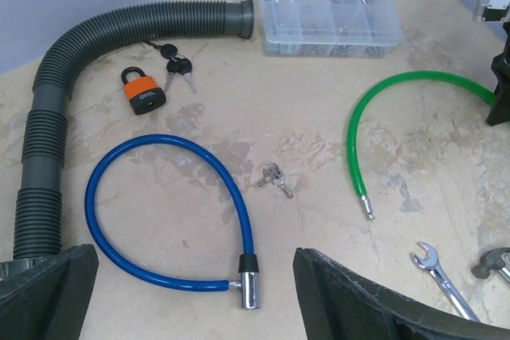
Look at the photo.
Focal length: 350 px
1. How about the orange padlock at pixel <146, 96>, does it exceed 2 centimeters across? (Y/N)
Y.
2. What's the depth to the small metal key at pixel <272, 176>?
Roughly 45.4 centimeters from the viewpoint.
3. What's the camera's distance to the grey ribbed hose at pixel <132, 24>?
The depth is 47.7 centimeters.
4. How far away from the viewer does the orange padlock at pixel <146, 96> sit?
That's 45.0 centimeters.
